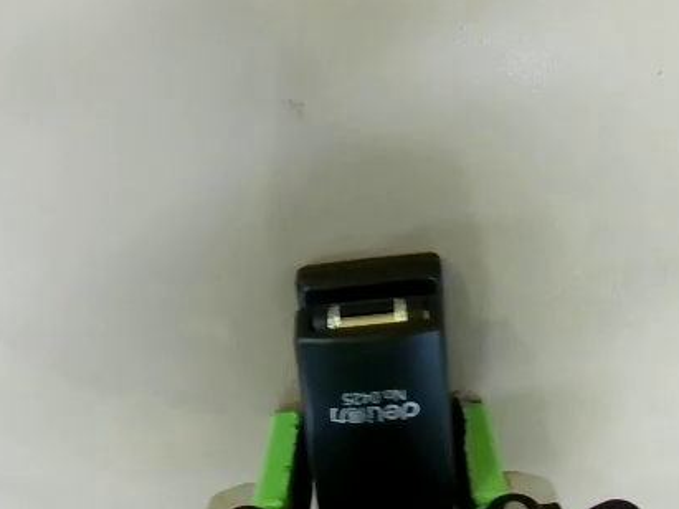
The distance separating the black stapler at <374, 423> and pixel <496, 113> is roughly sixty-nine millimetres.
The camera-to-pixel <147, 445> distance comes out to one hundred sixty millimetres.
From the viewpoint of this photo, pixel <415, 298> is one hundred twenty millimetres away.
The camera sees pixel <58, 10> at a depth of one hundred fifteen millimetres.
